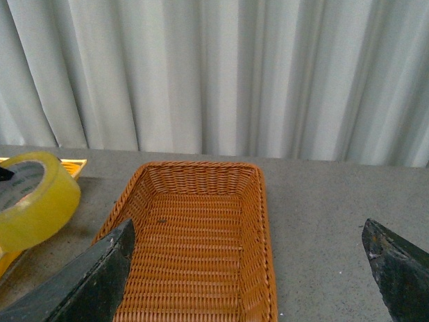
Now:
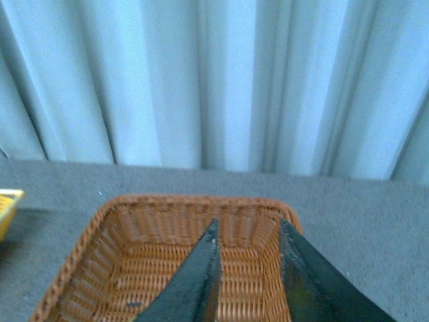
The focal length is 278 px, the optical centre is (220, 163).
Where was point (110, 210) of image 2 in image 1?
[145, 170]
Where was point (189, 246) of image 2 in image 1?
[195, 193]
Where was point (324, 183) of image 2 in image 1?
[289, 162]
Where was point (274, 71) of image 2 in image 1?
[252, 84]
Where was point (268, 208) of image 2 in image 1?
[245, 168]
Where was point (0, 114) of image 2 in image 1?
[61, 114]
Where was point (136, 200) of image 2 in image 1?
[161, 164]
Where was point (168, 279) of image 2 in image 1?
[182, 209]
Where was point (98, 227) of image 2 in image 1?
[139, 178]
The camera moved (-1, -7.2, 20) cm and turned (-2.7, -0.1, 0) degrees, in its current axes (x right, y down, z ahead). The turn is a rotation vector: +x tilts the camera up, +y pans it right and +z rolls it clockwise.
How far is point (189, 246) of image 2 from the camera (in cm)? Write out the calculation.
In image 1: (195, 193)
Lens distortion: small
Without the rotation = (195, 193) rotated by (2.7, 0.1, 0) degrees = (196, 180)
Shift in y = 180 - 246 = -66 px
Pixels from centre = 180 - 163 = 17 px
Depth = (focal length * move down - pixels from centre * move ahead) / shift = (278 * (-7.2) - 17 * 20) / (-66) = (-2001.6 - 340) / (-66) = -2341.6 / (-66) = 35.5 cm
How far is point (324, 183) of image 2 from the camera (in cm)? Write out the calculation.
In image 1: (289, 162)
Lens distortion: small
Without the rotation = (289, 162) rotated by (2.7, 0.1, 0) degrees = (290, 149)
Shift in x = 290 - 324 = -34 px
Pixels from centre = 290 - 220 = 70 px
Depth = (focal length * move right - pixels from centre * move ahead) / shift = (278 * (-1) - 70 * 20) / (-34) = (-278 - 1400) / (-34) = -1678 / (-34) = 49.4 cm
